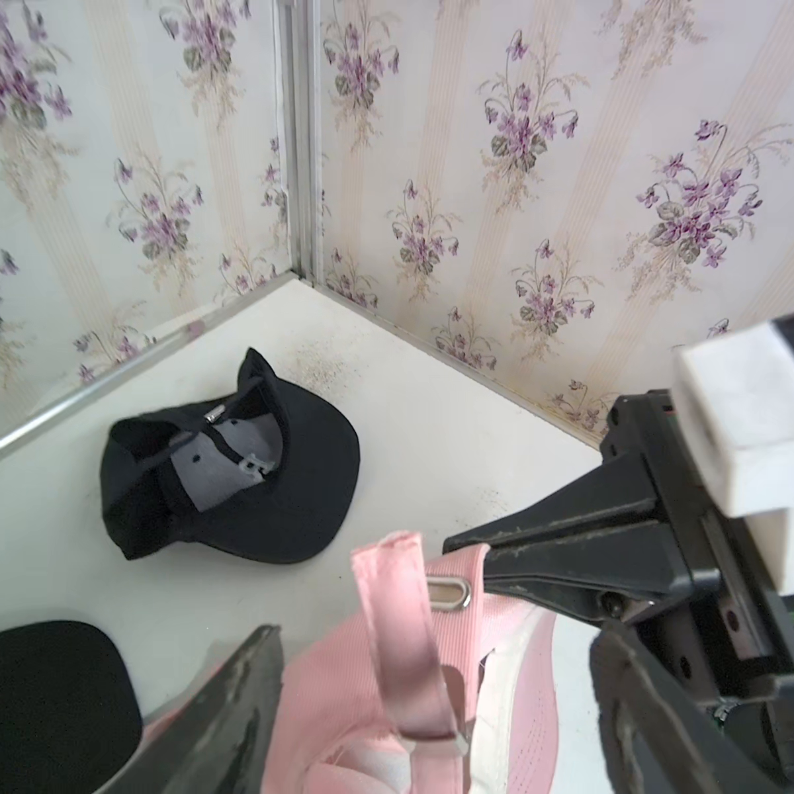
tool tip to the black cap near (x=274, y=522) along axis - 0.281 metres
the strap near (x=390, y=572) forward distance from tips along the gripper's pointing direction - 0.021 metres
the black cap near (x=274, y=522) horizontal side vs hand - left
the strap near (x=390, y=572) sideways correction - 0.013 metres to the left
